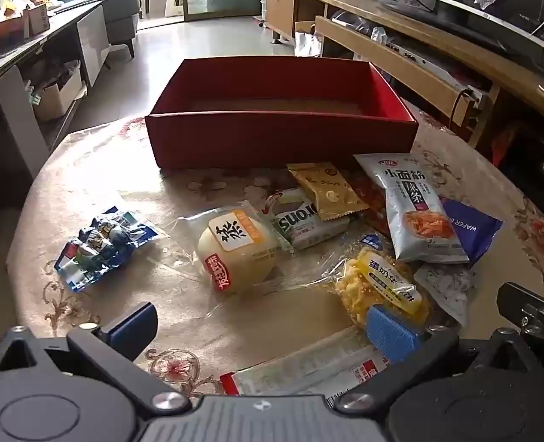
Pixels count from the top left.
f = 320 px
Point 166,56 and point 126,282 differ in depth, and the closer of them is point 126,282.
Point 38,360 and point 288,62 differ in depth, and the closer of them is point 38,360.
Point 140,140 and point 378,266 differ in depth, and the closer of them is point 378,266.
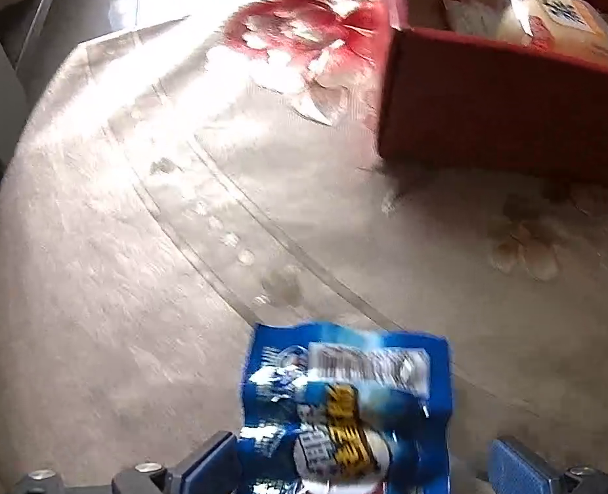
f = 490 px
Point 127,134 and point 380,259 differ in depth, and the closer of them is point 380,259.
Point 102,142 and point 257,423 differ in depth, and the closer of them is point 257,423.
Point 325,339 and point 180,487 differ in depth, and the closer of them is point 180,487.
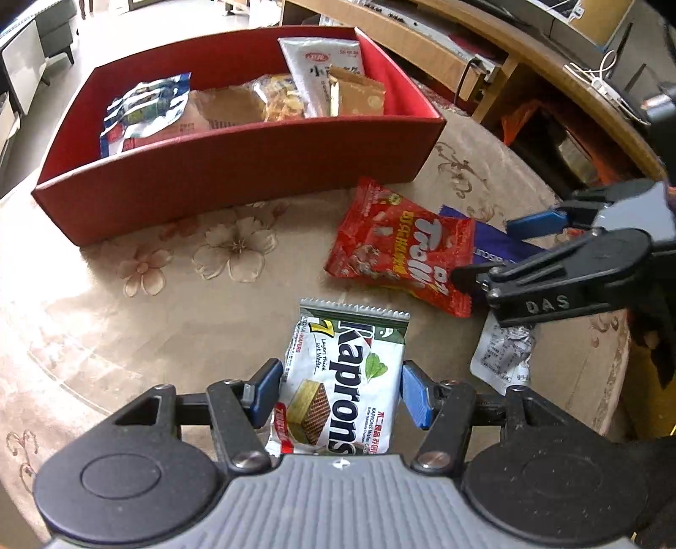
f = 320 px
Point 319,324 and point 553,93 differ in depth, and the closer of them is point 319,324.
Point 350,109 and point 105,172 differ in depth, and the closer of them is point 105,172.
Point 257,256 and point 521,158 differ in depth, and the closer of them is point 257,256.
